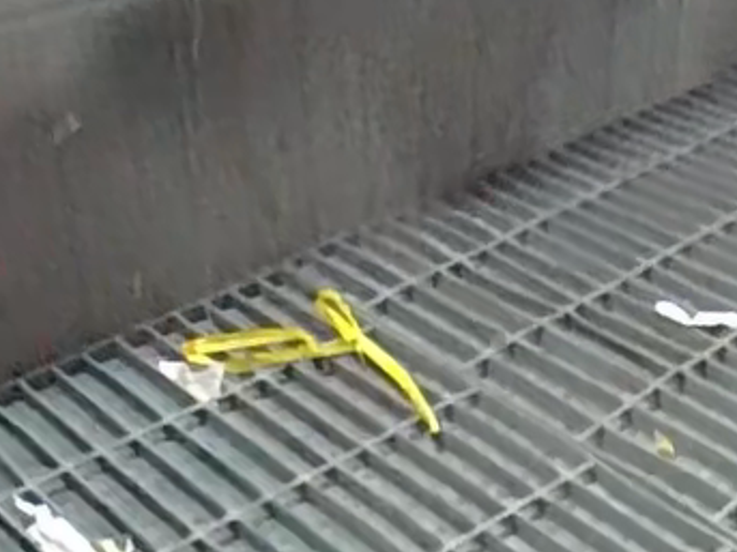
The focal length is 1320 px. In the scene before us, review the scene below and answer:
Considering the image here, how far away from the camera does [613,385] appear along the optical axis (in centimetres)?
154.0

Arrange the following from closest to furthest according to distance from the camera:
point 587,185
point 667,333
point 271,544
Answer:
point 271,544
point 667,333
point 587,185

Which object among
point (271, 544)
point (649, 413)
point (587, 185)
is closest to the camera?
point (271, 544)

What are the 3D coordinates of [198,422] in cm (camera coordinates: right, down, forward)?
(-19.1, 16.6, 149.3)

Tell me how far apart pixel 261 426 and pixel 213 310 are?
0.818 ft

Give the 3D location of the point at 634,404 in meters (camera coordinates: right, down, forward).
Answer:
(0.308, 0.149, 1.514)

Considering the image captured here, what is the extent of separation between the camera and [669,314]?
167.2 centimetres

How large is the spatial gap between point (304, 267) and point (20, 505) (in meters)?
0.546

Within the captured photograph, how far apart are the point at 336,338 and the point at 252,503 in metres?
0.305

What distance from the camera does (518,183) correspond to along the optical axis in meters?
1.933

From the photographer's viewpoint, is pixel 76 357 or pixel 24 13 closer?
pixel 24 13

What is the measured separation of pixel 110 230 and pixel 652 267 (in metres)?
0.711

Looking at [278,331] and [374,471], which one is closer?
[374,471]

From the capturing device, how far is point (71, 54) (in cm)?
148.3

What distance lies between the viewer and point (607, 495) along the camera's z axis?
138.9 cm

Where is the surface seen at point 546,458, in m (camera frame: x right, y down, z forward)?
(0.196, 0.201, 1.436)

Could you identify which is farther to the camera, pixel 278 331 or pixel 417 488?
pixel 278 331

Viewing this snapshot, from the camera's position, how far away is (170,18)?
1524 millimetres

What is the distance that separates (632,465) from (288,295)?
1.740 ft

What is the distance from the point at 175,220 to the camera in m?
1.624

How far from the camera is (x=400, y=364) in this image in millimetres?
1591

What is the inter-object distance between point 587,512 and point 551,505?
39mm

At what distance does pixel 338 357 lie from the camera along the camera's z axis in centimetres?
160.5
